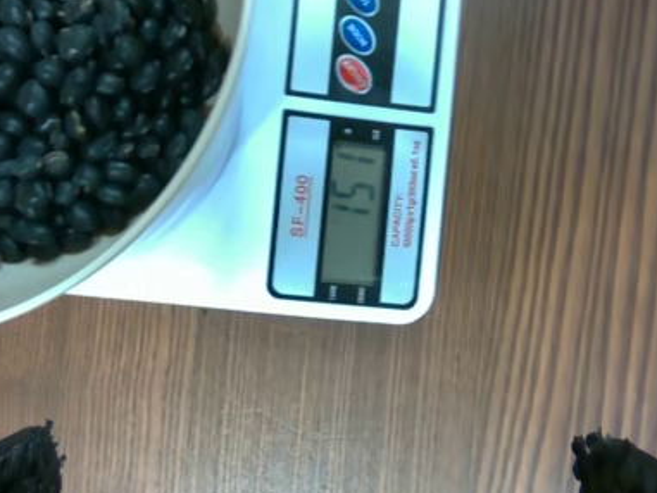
How far into the scene is the surface at [476, 255], counting from the camera? A rough figure will do. Write numbers in words.
twenty-two centimetres
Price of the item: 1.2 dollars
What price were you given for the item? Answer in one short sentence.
The item's price is 1.2 dollars.
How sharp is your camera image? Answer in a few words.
Somewhat soft and blurry
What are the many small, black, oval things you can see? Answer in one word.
Beans
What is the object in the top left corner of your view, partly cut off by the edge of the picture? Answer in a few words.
A white bowl
How far is the scale seen at [211, 262] from where the picture was taken? A rough figure will do. Write numbers in words.
twenty centimetres
